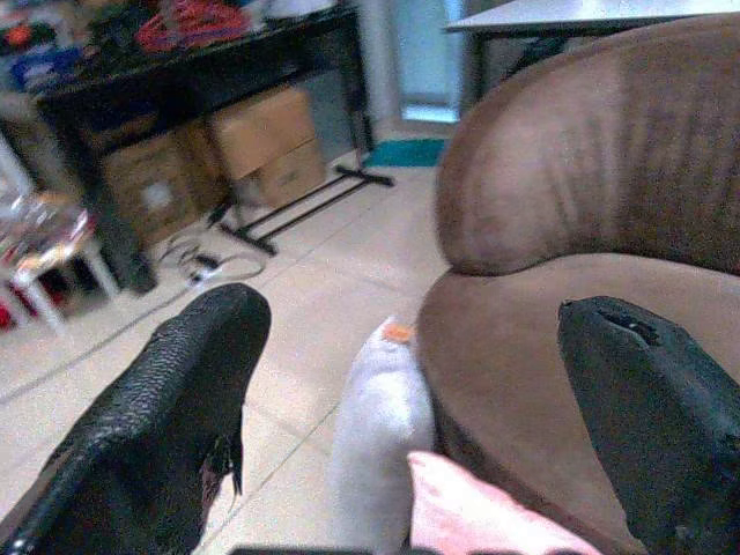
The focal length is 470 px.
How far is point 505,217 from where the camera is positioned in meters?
0.789

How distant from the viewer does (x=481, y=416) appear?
0.614 m

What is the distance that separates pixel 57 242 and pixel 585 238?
1449mm

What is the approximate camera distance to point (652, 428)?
0.236ft

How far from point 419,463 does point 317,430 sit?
51.5 centimetres

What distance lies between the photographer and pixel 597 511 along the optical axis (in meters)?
0.505

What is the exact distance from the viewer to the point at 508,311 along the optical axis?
2.392 ft

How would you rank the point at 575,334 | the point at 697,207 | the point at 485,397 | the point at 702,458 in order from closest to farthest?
the point at 702,458 → the point at 575,334 → the point at 485,397 → the point at 697,207

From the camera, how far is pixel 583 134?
782mm

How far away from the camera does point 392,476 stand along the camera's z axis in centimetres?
66.3

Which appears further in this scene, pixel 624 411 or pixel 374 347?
pixel 374 347

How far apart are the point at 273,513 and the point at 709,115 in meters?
1.037

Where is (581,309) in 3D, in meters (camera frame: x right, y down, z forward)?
(0.042, 0.006, 0.097)

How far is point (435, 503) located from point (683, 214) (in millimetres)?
605

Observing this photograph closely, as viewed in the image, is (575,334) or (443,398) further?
(443,398)

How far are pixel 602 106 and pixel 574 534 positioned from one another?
0.644 meters

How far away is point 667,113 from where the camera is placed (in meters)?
0.741

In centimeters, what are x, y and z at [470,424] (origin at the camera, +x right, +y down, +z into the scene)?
(12.6, 19.5, 62.3)

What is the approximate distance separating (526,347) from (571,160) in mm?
347

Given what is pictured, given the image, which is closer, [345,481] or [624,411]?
[624,411]

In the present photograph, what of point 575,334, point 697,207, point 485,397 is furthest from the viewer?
point 697,207

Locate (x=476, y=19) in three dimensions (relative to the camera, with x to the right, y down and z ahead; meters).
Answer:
(0.241, -0.616, 1.108)

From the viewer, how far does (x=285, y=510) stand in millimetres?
935
